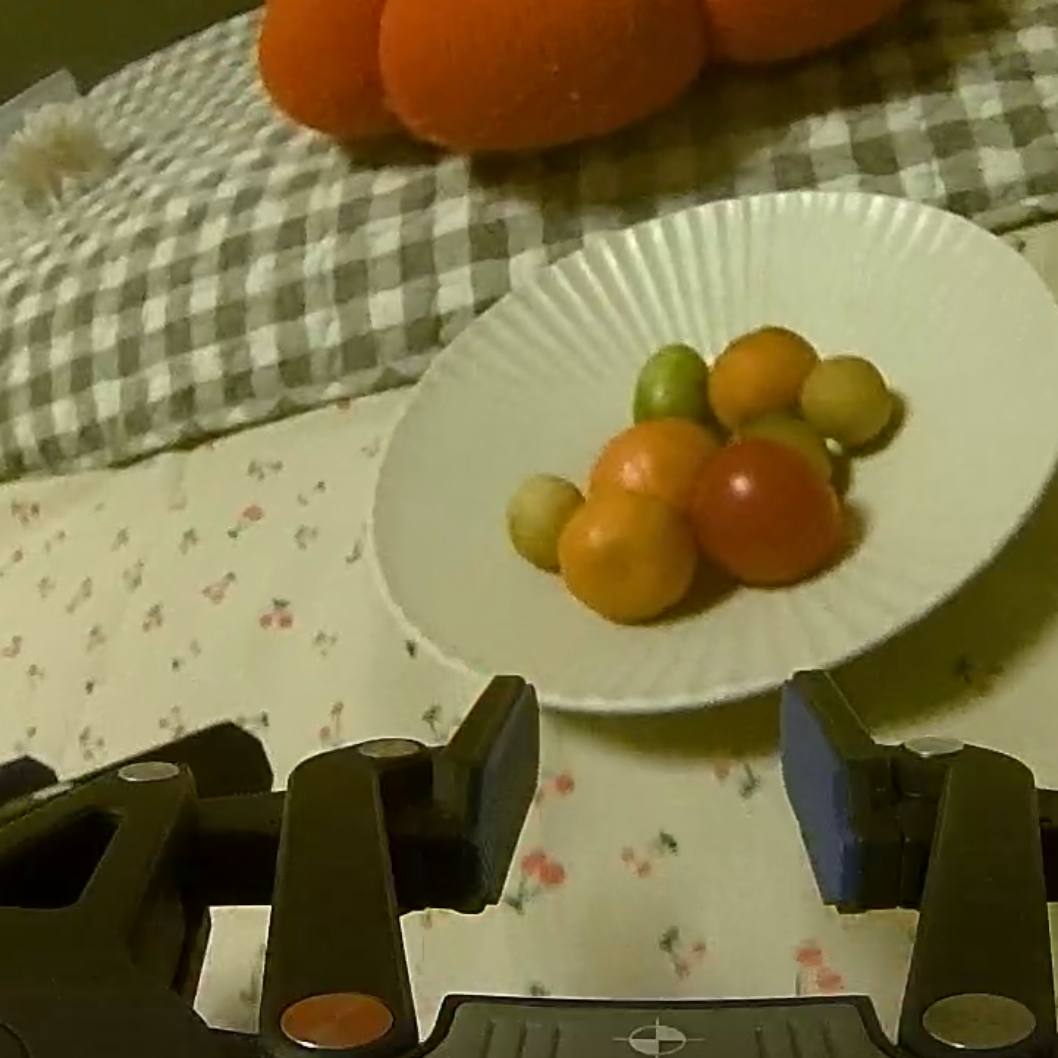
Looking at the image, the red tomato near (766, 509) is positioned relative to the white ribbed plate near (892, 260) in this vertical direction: down.
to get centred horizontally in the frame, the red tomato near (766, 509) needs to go left.
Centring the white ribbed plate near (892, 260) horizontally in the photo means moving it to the left.
